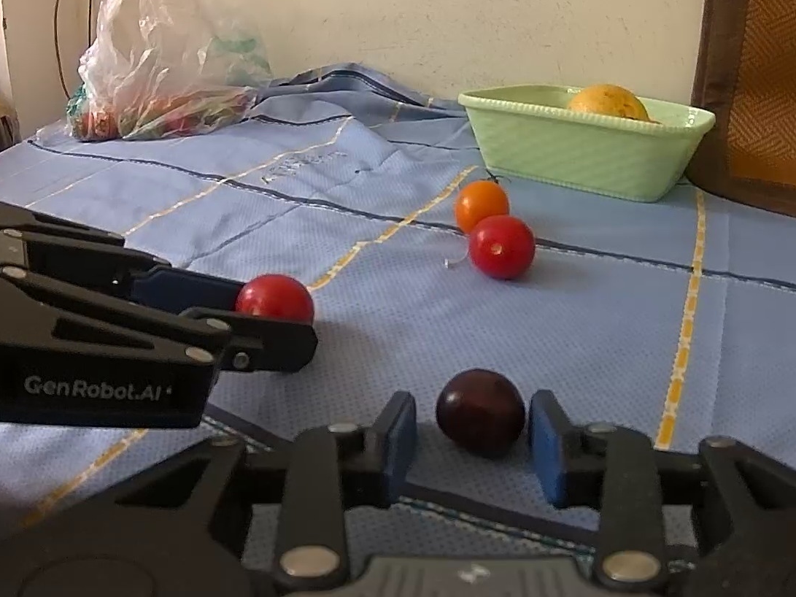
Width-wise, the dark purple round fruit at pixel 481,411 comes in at 25 millimeters.
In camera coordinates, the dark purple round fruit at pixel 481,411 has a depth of 145 millimeters.
